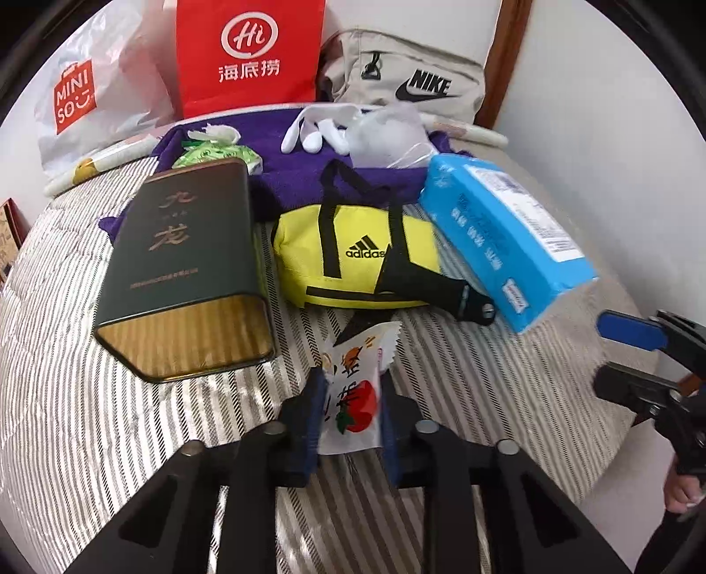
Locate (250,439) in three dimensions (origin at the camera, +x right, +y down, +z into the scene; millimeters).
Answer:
(-29, 39, 69)

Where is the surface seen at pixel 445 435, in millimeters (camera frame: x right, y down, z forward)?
(30, 39, 73)

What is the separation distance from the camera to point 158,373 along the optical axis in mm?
113

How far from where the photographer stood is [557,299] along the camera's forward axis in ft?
0.43

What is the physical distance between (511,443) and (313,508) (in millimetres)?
93

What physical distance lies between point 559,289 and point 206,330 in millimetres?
188

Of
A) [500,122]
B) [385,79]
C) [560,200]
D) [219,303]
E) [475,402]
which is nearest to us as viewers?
[219,303]

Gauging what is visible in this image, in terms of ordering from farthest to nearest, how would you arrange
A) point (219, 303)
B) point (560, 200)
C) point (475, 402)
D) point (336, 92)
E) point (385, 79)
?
point (560, 200) → point (336, 92) → point (385, 79) → point (475, 402) → point (219, 303)

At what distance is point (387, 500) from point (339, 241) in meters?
0.15

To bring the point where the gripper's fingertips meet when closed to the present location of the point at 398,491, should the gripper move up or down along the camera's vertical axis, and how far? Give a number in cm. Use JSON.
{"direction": "down", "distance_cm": 5.7}

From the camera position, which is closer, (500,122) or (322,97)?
(322,97)

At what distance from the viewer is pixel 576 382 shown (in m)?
0.16

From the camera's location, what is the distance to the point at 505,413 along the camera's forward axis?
0.14 meters

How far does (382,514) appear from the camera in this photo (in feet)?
0.34

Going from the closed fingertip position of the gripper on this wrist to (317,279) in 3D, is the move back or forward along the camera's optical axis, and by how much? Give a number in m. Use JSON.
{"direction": "forward", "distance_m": 0.019}

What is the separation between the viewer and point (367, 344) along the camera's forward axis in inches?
4.69

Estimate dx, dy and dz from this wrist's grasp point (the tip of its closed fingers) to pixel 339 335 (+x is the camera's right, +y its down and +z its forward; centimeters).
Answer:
(-0.5, -1.8, 2.4)

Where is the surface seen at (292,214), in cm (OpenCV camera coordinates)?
(-3.6, -5.8, 16.2)

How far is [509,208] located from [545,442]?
168mm

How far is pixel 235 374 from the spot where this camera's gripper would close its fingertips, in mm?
60

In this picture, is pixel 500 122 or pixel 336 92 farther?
pixel 500 122

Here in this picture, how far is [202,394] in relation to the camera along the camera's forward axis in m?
0.12

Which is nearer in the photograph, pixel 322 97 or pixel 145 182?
pixel 145 182

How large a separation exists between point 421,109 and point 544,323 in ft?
1.36

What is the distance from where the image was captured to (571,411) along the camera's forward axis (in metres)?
0.14

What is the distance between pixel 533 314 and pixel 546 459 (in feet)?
0.33

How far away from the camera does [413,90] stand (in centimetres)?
35.1
